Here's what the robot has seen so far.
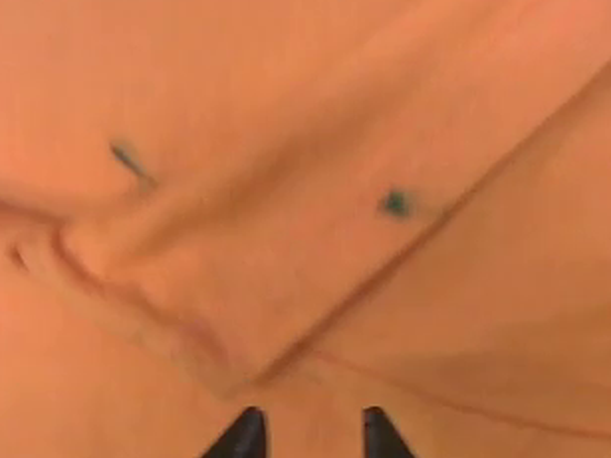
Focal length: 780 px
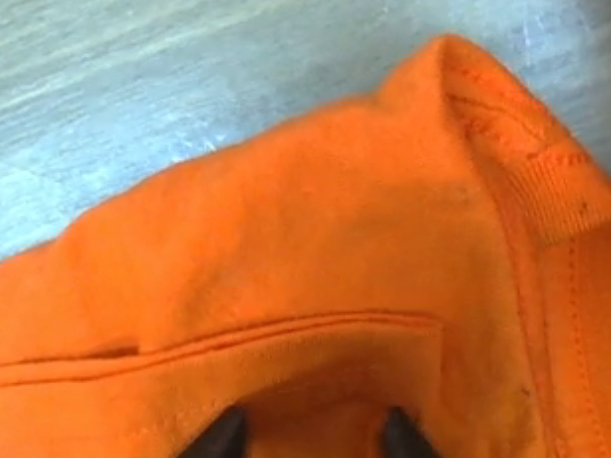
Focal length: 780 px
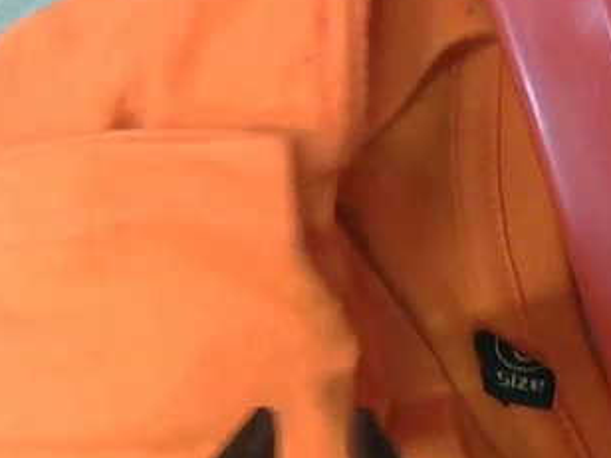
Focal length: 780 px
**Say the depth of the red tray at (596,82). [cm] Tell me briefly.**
8.9 centimetres, roughly.

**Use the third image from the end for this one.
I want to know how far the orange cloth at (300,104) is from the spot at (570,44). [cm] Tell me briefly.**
~6.3 centimetres

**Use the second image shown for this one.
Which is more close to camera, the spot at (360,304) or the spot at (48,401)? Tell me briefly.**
Going with the spot at (360,304).

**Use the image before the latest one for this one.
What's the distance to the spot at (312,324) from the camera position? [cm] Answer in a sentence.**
The camera is 13.3 centimetres from the spot at (312,324).

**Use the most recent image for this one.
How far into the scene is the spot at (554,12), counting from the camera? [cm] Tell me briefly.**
Roughly 9.0 centimetres.

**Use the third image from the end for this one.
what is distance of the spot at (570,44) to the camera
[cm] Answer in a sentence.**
It's roughly 17.2 centimetres from the lens.

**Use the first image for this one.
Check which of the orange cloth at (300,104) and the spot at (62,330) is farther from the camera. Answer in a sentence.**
The spot at (62,330), it's more distant.

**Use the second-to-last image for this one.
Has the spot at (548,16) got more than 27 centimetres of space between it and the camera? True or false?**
False.

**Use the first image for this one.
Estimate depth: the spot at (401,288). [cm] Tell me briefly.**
About 18.9 centimetres from the camera.

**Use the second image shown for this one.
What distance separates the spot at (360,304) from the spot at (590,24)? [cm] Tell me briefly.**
About 6.8 centimetres.

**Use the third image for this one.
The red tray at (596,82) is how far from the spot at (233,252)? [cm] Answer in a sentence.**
It comes to 8.3 centimetres.

